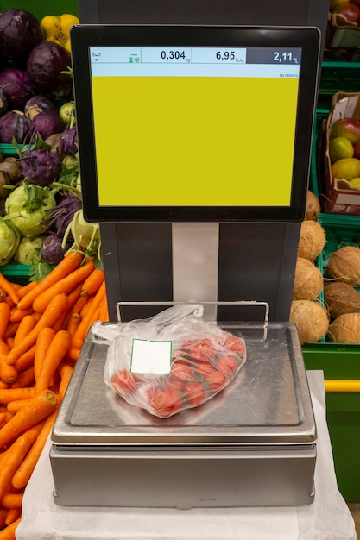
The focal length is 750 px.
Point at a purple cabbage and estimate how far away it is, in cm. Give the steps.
Position in the image: (50, 69)
Edge pixels: (42, 41), (57, 97)
Apparent size = √((57 - 42)² + (97 - 41)²) = 58 px
Actual size ≈ 14.8 cm
Depth = focal length · actual size / apparent size = 750 · 14.8 / 58 = 191.4 cm
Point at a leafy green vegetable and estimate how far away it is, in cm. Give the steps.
Position in the image: (29, 208)
Edge pixels: (22, 233), (37, 185)
Apparent size = √((37 - 22)² + (233 - 185)²) = 50 px
Actual size ≈ 11.6 cm
Depth = focal length · actual size / apparent size = 750 · 11.6 / 50 = 174.0 cm
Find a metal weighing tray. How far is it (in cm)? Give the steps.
Position in the image: (192, 439)
Edge pixels: (50, 457), (314, 421)
Apparent size = √((314 - 50)² + (457 - 421)²) = 266 px
Actual size ≈ 34.0 cm
Depth = focal length · actual size / apparent size = 750 · 34.0 / 266 = 95.9 cm
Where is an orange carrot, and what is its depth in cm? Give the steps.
Position in the image: (33, 455)
Edge pixels: (3, 503), (56, 410)
Apparent size = √((56 - 3)² + (503 - 410)²) = 107 px
Actual size ≈ 19.0 cm
Depth = focal length · actual size / apparent size = 750 · 19.0 / 107 = 133.2 cm
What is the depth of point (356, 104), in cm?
175.7
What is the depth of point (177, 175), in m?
0.993
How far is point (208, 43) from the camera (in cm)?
93.3
